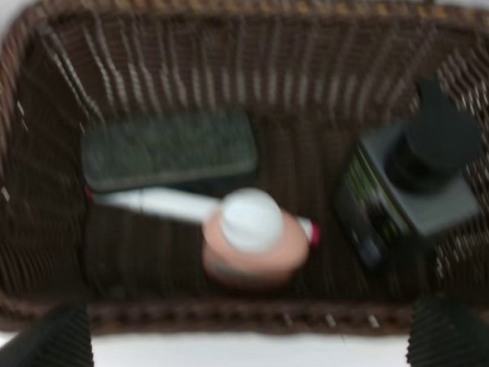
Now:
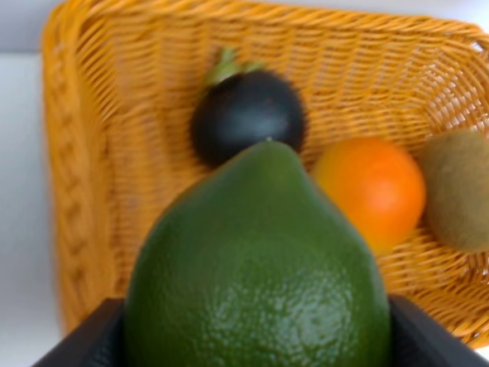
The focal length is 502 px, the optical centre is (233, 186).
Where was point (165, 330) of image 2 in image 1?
out of view
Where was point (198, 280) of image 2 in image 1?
out of view
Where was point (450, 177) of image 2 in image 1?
out of view
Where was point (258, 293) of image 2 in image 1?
out of view
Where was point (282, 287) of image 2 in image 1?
out of view
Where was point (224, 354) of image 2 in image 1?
out of view
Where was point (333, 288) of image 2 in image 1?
out of view
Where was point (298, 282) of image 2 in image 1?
out of view
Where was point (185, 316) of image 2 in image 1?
out of view
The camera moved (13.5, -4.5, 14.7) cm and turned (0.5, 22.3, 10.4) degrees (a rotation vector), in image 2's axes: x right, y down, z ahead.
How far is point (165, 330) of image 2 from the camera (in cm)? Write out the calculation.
Same point in image 1: out of view, so can't triangulate
Depth: about 8.9 cm
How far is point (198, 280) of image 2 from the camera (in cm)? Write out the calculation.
Same point in image 1: out of view, so can't triangulate
Depth: about 8.8 cm
